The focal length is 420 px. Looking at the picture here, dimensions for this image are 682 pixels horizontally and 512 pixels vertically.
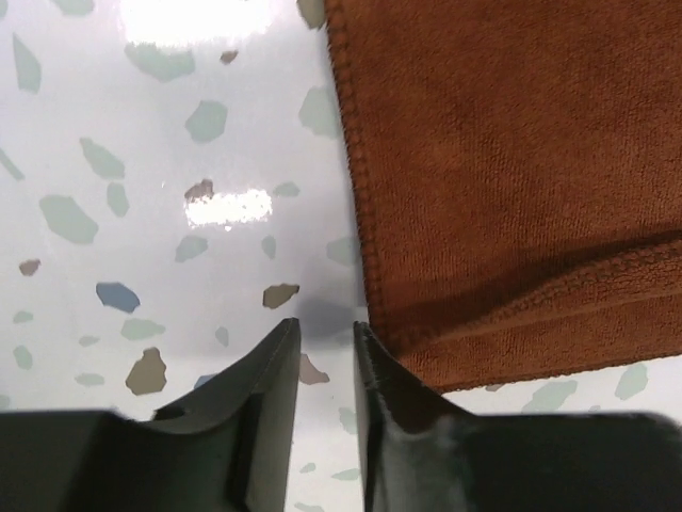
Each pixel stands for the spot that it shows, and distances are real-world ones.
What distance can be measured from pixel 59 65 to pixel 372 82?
0.091 meters

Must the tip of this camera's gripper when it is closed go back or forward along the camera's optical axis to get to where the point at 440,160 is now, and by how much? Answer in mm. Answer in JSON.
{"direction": "back", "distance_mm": 20}

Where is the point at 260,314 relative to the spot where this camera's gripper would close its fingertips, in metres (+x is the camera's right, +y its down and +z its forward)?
(-0.025, -0.004, 0.009)

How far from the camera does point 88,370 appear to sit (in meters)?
0.167

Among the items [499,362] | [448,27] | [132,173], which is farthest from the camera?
[499,362]

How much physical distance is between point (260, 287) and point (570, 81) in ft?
0.389

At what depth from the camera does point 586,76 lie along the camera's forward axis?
4.61 inches

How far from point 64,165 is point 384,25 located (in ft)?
0.354

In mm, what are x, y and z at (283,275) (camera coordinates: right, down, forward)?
(-23, 6, 150)

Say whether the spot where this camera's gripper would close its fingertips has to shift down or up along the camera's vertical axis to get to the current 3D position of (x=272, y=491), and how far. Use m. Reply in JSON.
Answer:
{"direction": "down", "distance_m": 0.029}

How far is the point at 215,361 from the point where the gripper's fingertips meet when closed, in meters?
0.051

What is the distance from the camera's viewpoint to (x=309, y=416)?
0.589 ft

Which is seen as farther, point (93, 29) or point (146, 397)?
point (146, 397)

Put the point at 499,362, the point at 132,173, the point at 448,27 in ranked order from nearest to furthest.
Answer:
the point at 448,27
the point at 132,173
the point at 499,362

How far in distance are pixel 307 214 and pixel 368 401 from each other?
0.075 m

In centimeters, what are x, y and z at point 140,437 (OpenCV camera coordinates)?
(-2.0, 1.7, 4.0)

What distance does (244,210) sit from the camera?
13.9cm

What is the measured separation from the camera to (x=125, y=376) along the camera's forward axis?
16.8 centimetres

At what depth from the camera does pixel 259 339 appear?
162 millimetres

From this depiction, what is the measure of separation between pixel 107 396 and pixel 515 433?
186 millimetres

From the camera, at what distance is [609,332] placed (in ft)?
0.512

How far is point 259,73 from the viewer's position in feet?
0.397

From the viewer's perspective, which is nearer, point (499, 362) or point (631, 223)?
point (631, 223)

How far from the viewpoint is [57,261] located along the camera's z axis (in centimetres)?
14.6

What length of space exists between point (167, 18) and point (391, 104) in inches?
2.64

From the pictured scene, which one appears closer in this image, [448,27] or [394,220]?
[448,27]

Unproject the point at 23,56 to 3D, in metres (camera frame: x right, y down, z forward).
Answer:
(-0.093, -0.058, 0.118)
